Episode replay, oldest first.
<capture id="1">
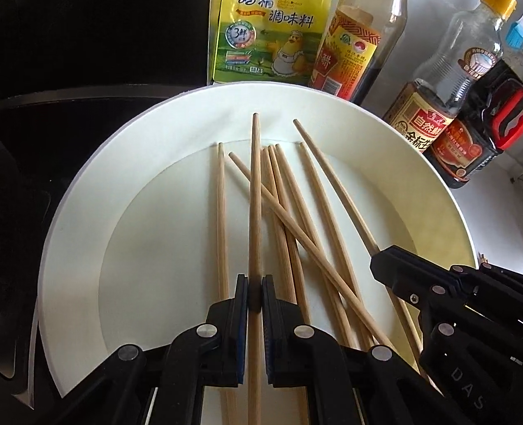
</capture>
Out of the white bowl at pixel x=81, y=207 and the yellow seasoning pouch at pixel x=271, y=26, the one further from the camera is the yellow seasoning pouch.
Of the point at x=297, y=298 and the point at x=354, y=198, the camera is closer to the point at x=297, y=298.
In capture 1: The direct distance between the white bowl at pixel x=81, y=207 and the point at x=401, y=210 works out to 0.252 metres.
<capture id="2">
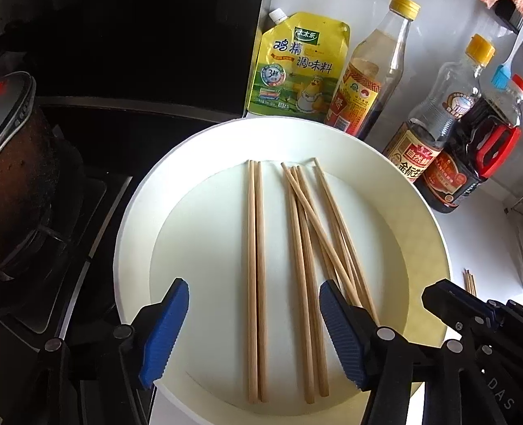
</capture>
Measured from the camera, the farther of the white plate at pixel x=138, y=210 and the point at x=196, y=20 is the point at x=196, y=20.
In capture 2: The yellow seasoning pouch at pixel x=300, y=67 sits 0.322 metres from the camera.
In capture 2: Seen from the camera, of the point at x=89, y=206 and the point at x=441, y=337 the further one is the point at x=89, y=206.
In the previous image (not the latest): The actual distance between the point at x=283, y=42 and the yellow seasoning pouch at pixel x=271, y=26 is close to 0.024 metres.
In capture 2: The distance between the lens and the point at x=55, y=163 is 0.177 metres.
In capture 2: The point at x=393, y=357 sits 0.060 metres from the camera.
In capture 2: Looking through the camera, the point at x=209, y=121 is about 0.345 metres away.
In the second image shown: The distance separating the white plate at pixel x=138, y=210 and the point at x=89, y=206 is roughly 0.124 metres.
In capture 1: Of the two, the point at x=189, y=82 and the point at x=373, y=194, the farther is the point at x=189, y=82.
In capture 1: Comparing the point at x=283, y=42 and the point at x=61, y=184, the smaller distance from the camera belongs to the point at x=61, y=184.
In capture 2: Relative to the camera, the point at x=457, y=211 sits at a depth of 0.356 metres.
